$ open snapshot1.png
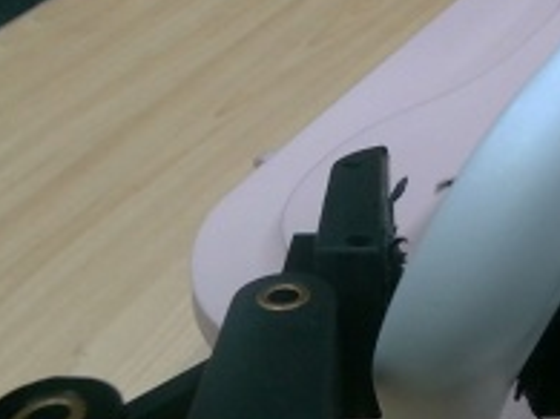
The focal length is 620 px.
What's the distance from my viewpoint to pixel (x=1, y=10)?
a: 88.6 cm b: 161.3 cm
b
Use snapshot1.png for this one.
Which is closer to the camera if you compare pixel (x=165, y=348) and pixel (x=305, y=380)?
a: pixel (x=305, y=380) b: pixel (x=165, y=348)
a
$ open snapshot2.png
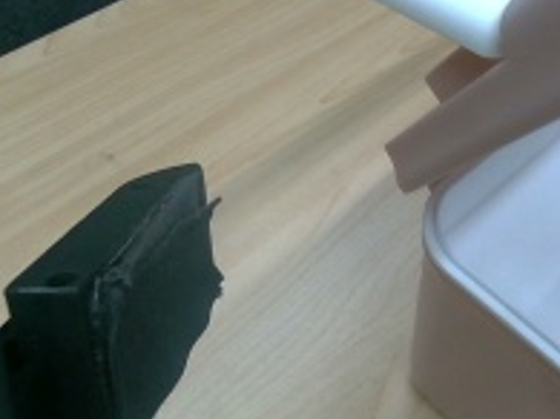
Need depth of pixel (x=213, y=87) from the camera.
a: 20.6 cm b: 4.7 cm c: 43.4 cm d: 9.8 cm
c
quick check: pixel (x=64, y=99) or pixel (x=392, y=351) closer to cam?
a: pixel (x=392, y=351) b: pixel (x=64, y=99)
a
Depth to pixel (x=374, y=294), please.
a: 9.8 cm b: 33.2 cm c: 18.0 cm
b
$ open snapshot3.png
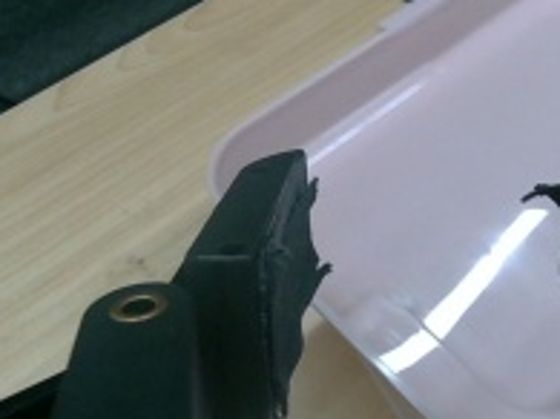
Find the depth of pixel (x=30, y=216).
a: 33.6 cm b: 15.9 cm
a
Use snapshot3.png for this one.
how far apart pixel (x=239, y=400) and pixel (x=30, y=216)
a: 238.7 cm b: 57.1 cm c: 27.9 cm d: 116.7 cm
c
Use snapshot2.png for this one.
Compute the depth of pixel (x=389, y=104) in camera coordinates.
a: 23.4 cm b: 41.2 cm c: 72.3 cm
b
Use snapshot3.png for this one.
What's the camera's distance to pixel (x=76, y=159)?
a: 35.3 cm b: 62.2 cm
a
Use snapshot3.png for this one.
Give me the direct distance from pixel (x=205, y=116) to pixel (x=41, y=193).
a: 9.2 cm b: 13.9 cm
a
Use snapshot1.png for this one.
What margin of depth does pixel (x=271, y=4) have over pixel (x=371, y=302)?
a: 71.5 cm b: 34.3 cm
b
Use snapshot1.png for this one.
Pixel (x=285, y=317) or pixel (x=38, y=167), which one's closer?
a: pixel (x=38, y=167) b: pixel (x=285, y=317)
b
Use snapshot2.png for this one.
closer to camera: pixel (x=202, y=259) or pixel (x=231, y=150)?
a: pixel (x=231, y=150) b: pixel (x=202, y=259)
b
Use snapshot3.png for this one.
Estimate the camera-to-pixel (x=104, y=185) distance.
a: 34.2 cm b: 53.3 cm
a
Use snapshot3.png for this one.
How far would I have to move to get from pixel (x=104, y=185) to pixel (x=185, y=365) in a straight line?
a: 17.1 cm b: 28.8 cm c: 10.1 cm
b
